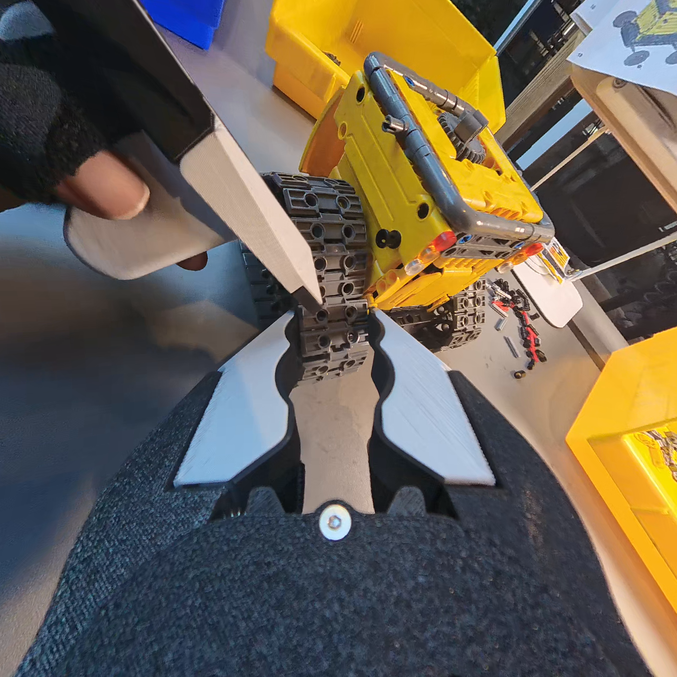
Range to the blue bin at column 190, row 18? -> The camera is 22.7 centimeters from the blue bin at column 190, row 18.
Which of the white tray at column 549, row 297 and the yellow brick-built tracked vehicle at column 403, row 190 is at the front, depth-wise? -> Pretty sure it's the yellow brick-built tracked vehicle.
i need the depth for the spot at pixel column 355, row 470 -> About 16.4 centimeters.
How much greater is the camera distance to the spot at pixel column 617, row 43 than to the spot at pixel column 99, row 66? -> I'd say 20.5 centimeters.
